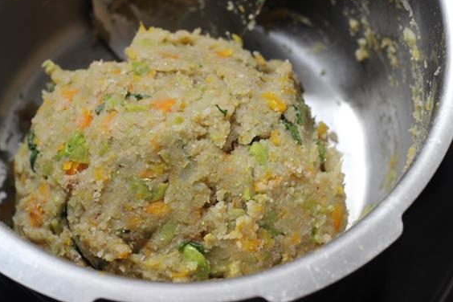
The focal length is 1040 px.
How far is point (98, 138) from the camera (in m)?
0.424
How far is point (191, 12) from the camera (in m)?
0.528
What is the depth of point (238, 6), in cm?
51.6
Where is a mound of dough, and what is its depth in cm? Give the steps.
Position in the image: (177, 164)
Edge pixels: (16, 159), (339, 166)
Apparent size = √((339 - 16)² + (166 - 159)²) = 323 px
True size ≈ 13.2 cm
Depth = focal length × true size / apparent size = 1040 × 13.2 / 323 = 42.5 cm
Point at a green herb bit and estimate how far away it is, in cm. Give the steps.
Position in the image: (32, 148)
Edge pixels: (31, 128), (34, 170)
Apparent size = √((34 - 31)² + (170 - 128)²) = 42 px
True size ≈ 1.8 cm
Depth = focal length × true size / apparent size = 1040 × 1.8 / 42 = 44.6 cm
